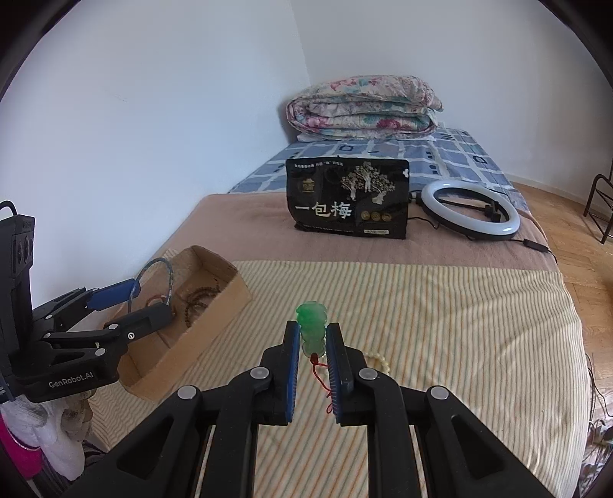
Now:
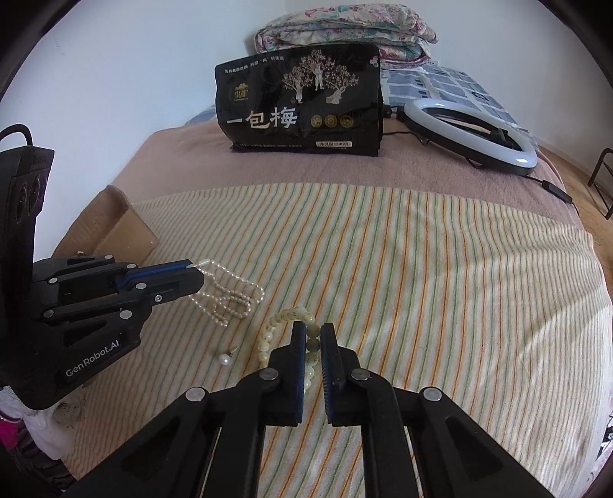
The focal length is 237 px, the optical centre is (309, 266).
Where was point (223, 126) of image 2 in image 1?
[292, 209]
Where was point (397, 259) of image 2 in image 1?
[422, 310]
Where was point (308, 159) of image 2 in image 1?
[358, 242]
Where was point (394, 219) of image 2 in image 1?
[418, 286]
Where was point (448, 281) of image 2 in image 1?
[451, 320]
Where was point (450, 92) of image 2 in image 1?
[455, 161]
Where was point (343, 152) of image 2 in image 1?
[382, 237]
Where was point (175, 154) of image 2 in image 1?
[239, 222]
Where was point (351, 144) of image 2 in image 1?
[388, 232]
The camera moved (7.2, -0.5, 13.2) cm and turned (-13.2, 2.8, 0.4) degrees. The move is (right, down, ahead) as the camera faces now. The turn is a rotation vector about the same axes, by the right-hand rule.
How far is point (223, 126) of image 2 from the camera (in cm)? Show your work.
Match in image 1: (292, 209)
Lens distortion: too large to triangulate
Estimated depth ~ 29.6 cm
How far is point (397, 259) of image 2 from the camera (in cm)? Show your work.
Match in image 1: (422, 310)
Lens distortion: too large to triangulate
Estimated depth ~ 18.1 cm
